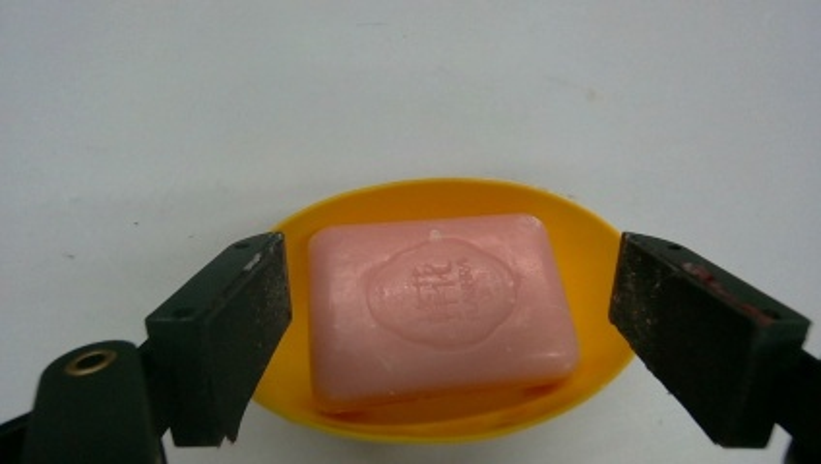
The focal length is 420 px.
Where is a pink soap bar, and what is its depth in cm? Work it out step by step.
Position in the image: (440, 314)
Edge pixels: (310, 322), (562, 290)
Size in the image = √((562 - 310)² + (322 - 290)²) = 254 px
Real size ≈ 7.3 cm
Depth = focal length × real size / size in the image = 420 × 7.3 / 254 = 12.1 cm
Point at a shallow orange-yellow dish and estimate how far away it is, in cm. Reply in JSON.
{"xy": [483, 414], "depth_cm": 11.7}
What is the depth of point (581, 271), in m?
0.14
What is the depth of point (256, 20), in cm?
23.5
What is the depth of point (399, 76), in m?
0.23
